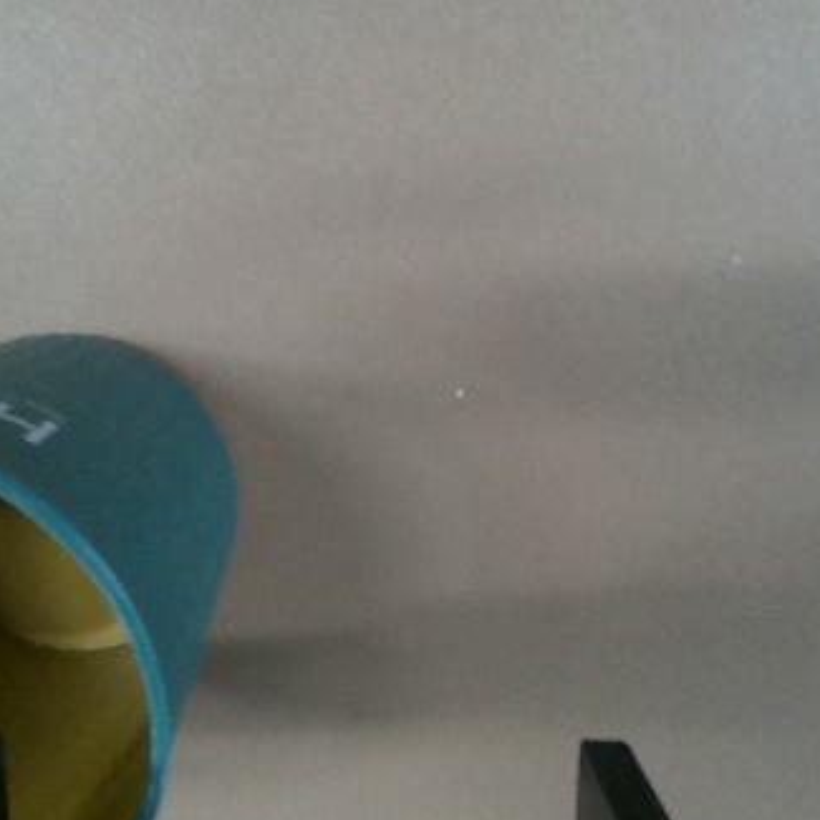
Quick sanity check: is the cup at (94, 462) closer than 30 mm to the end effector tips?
No
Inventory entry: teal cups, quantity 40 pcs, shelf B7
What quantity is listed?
40 pcs
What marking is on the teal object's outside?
There is a small white printed mark, like part of a letter.
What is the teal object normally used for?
holding drinks
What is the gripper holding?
nothing, its jaws are open
